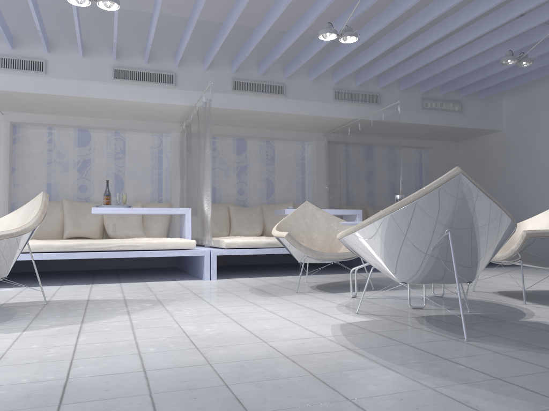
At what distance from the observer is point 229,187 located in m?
7.07

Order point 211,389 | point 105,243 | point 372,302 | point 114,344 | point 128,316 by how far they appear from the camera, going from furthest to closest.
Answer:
point 105,243
point 372,302
point 128,316
point 114,344
point 211,389

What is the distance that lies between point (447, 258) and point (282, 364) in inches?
40.7

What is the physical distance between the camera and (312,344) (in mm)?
1988

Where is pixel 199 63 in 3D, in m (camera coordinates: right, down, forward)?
(-0.92, -1.73, 5.78)

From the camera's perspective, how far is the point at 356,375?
156 cm

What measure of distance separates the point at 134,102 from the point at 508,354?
486 centimetres

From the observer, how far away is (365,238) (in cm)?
234

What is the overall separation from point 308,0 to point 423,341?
4410 mm

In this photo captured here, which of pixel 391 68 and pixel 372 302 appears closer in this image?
pixel 372 302

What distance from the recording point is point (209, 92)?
229 inches

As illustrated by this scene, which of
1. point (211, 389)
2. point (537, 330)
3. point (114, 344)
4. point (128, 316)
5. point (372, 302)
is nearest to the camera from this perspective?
point (211, 389)

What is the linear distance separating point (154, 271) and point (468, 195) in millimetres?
4420

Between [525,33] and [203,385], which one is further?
[525,33]

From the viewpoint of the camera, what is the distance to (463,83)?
6.52 m

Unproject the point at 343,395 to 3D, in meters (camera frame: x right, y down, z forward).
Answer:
(0.20, 0.55, 1.37)

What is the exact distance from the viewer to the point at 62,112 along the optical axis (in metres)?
6.01

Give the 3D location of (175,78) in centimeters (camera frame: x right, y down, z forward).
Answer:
(-118, -151, 565)

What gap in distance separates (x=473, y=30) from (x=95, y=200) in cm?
504

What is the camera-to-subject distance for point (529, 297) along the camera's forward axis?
330cm

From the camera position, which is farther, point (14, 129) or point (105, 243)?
point (14, 129)

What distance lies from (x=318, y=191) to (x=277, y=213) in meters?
1.42

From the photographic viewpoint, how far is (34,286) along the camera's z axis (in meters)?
4.26
